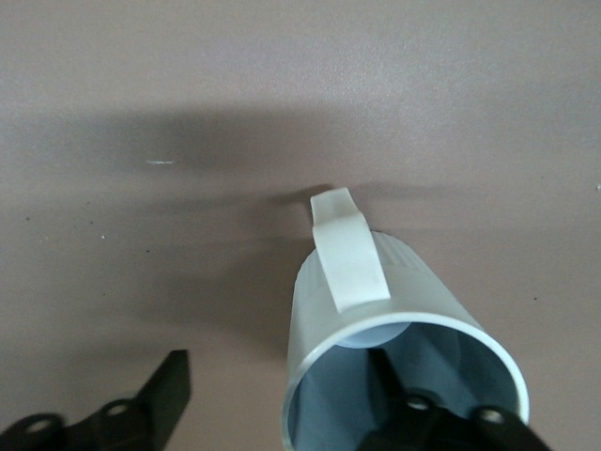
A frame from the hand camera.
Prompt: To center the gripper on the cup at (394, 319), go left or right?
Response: right

